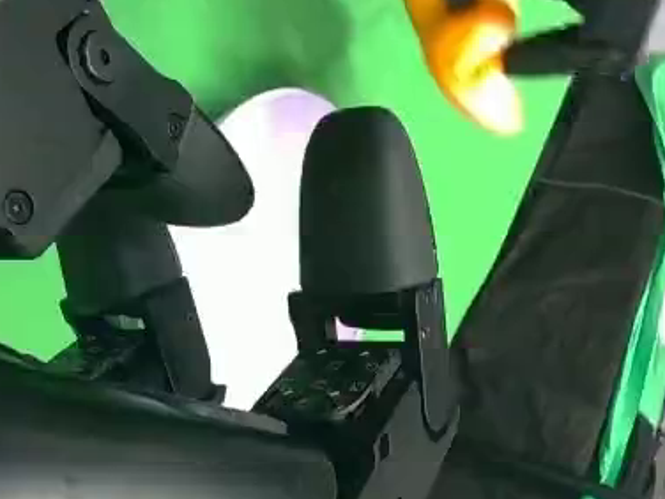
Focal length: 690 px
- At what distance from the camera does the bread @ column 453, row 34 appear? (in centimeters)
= 31.4
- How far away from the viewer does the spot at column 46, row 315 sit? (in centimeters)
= 25.1
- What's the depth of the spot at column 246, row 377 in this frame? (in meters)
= 0.356
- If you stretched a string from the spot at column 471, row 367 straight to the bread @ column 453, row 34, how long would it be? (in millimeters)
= 582
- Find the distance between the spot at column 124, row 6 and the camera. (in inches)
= 10.0
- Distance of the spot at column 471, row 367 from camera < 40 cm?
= No
